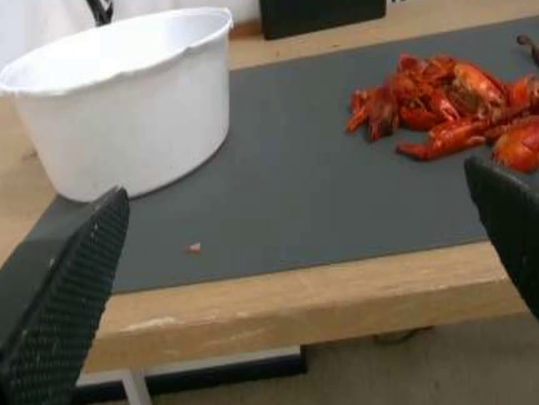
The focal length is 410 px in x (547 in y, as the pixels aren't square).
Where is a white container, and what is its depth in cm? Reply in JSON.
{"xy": [125, 95], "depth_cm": 34.0}
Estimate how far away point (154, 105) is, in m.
0.352
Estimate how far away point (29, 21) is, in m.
0.863
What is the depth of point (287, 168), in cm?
36.5
